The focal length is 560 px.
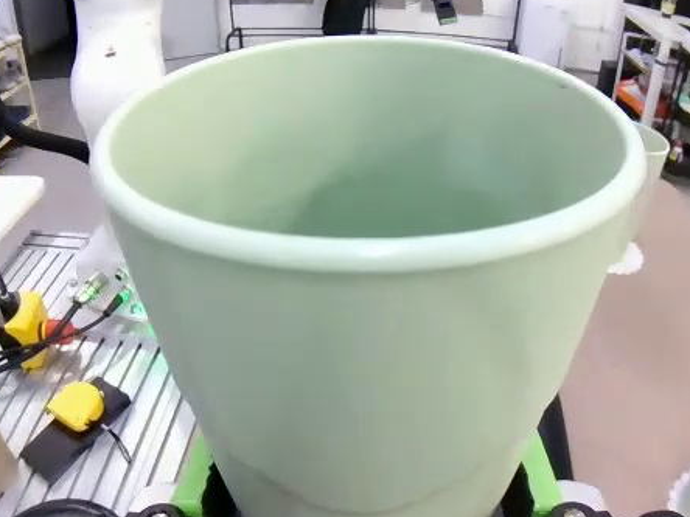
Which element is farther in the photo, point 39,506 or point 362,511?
point 39,506

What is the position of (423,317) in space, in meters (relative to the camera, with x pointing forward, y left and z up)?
(0.060, -0.008, -0.006)

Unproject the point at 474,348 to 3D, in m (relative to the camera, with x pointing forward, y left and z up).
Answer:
(0.066, -0.016, -0.011)

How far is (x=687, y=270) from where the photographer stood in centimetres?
61.2

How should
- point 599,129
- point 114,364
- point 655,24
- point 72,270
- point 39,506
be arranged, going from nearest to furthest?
point 599,129 < point 39,506 < point 114,364 < point 72,270 < point 655,24

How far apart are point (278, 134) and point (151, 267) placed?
0.062 meters

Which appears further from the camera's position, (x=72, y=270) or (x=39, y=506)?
(x=72, y=270)

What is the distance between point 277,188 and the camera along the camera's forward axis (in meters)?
0.127

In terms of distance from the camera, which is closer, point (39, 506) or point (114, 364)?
point (39, 506)

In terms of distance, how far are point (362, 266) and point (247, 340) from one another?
0.019 meters

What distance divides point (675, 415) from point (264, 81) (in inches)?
19.57

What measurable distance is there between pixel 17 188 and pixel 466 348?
1.101 metres

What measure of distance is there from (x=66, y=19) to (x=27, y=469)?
16.812 feet

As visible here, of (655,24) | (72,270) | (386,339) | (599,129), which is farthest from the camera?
(655,24)

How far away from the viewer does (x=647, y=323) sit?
0.540 metres

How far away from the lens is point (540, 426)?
0.435 meters

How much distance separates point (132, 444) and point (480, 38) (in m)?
3.770

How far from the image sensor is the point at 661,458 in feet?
1.341

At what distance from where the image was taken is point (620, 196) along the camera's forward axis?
6.5 centimetres

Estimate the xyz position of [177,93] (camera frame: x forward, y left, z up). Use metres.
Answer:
(0.100, 0.032, 0.031)

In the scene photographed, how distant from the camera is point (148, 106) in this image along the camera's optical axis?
9.4cm

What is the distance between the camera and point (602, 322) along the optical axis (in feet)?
1.794

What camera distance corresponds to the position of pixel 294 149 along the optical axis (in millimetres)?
125
